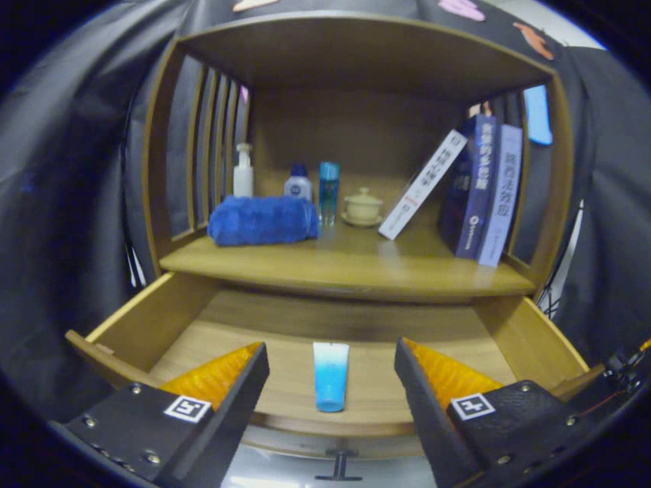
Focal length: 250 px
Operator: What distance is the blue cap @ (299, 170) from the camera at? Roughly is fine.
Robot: Around 543 mm
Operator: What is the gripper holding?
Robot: Nothing, its jaws are empty.
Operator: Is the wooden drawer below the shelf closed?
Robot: No, it's open.
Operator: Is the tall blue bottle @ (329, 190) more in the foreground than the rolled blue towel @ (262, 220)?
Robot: No
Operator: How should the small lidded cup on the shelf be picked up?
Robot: Grip it gently by the body and keep it upright so the lid doesn't fall off.
